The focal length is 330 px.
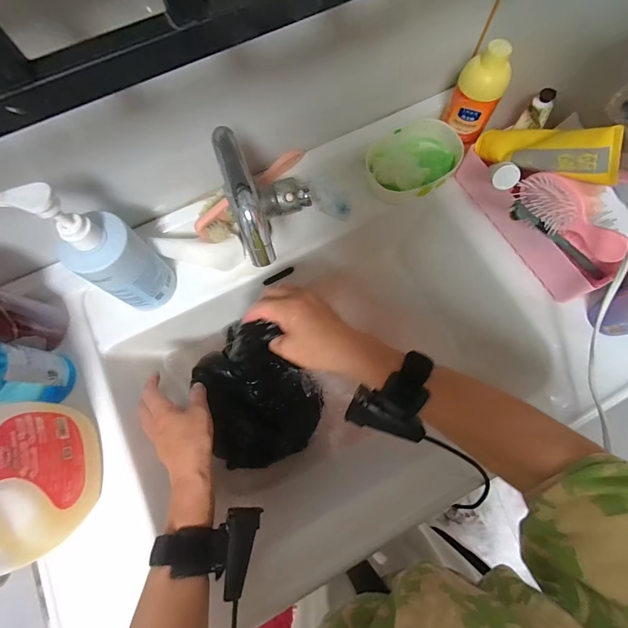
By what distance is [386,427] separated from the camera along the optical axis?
32.8 centimetres

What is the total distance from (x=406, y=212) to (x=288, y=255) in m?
0.207

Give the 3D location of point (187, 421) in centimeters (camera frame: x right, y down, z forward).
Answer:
(-13.7, 11.7, 35.4)

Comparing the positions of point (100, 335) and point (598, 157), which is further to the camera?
point (100, 335)

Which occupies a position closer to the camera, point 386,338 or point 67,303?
point 67,303

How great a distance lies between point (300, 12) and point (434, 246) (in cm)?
38.0

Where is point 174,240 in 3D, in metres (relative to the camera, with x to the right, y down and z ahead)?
(-0.185, -0.098, 0.432)

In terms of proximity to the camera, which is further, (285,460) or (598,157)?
(285,460)

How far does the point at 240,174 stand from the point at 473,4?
1.336 ft

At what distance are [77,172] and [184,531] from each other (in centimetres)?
38.2

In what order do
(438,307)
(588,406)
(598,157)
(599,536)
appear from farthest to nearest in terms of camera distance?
(438,307) > (588,406) > (598,157) > (599,536)

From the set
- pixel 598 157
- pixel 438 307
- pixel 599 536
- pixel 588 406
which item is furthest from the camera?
pixel 438 307

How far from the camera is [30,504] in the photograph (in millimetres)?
298

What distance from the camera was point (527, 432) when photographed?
0.249 meters

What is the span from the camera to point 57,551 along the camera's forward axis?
1.212 feet

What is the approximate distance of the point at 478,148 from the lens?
44.1cm

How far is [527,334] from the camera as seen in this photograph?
441mm

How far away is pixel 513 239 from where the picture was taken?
452 mm

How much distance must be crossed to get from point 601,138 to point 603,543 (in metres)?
0.348

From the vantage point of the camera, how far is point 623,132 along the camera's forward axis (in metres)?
0.298

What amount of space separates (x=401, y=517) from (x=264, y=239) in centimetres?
35.3

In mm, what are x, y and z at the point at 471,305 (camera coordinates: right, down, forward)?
(241, -13, 498)

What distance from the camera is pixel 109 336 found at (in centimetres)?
45.2
